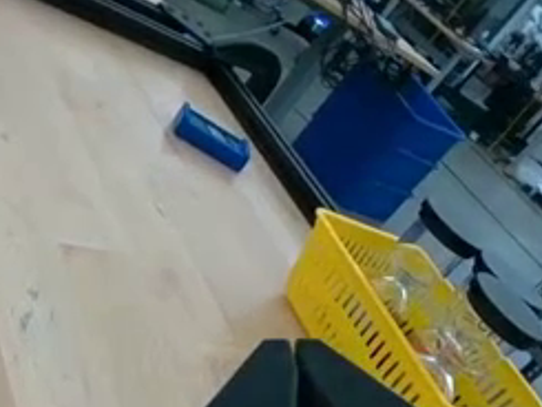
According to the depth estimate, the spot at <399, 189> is 3.32m from the camera.
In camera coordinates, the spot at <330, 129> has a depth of 3.29m.
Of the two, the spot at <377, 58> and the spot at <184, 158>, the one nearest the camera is the spot at <184, 158>.
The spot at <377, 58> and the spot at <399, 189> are 0.60m apart.
